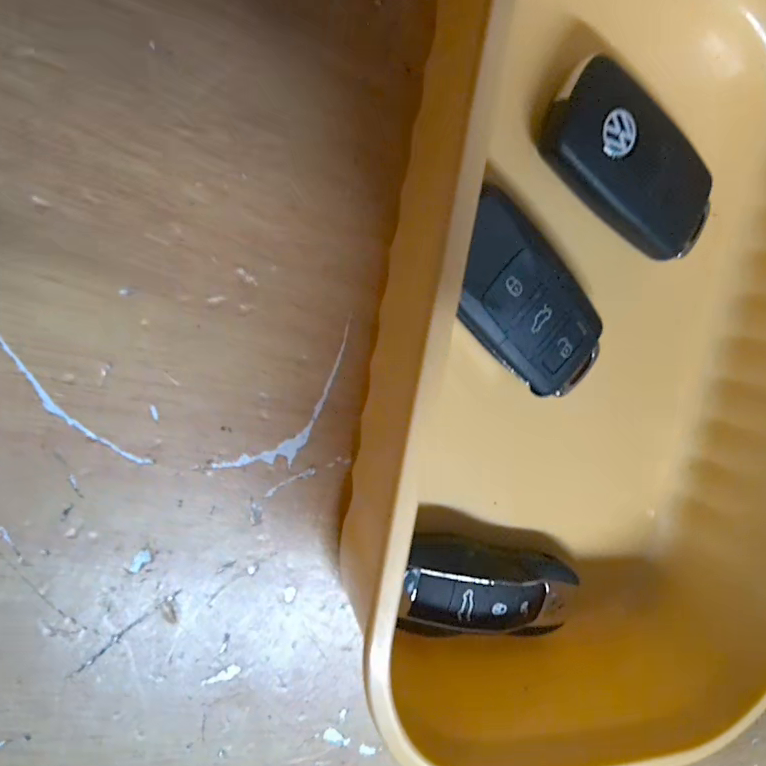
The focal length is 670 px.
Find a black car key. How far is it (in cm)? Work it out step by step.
Pixel: (621, 152)
Edges: (589, 204), (672, 121)
Apparent size = √((672 - 589)² + (204 - 121)²) = 117 px
Physical size ≈ 3.9 cm
Distance from the camera = focal length · physical size / apparent size = 670 · 3.9 / 117 = 22.3 cm
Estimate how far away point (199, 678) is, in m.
0.216
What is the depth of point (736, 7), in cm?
23.2
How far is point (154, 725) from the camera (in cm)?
21.3
